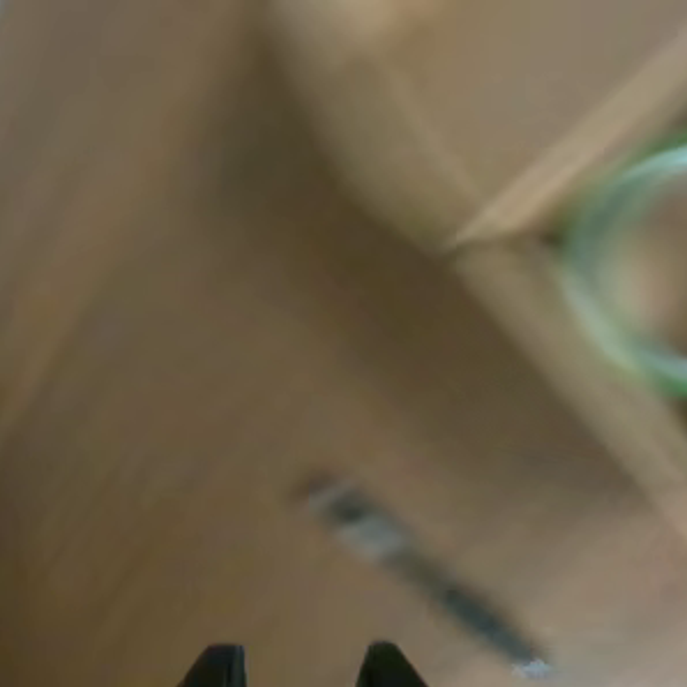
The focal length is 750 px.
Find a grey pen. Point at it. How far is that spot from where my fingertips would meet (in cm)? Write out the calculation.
Where the fingertips would meet: pixel (302, 682), depth ≈ 9.5 cm
Grey pen: pixel (367, 529), depth ≈ 36.5 cm
Ahead = object depth - fingertip depth = 36.5 - 9.5 = 27.0 cm
Right of the fingertips ≈ 2.9 cm
Down from the fingertips ≈ 2.0 cm
Distance = √(ahead² + right² + down²) = √(27.0² + 2.9² + 2.0²) = 27.2 cm
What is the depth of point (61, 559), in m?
0.448
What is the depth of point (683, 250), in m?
0.291
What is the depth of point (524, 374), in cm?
32.3
